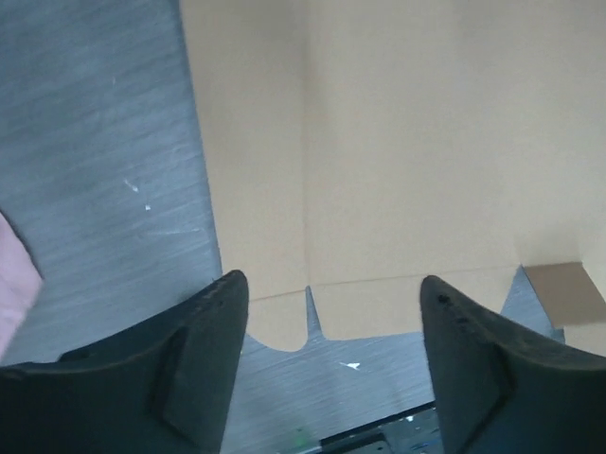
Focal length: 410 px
The surface at (145, 189) appears at a camera distance of 11 inches.
The surface at (229, 370) has a depth from the camera of 5 inches.
The distance of the surface at (114, 60) from the surface at (472, 190) is about 9 inches.
From the viewpoint of this photo, the surface at (541, 291) is 12 inches away.
The photo places the surface at (564, 189) at a depth of 12 inches.
The surface at (114, 60) is at a depth of 9 inches.
The camera is separated from the surface at (472, 190) by 11 inches.
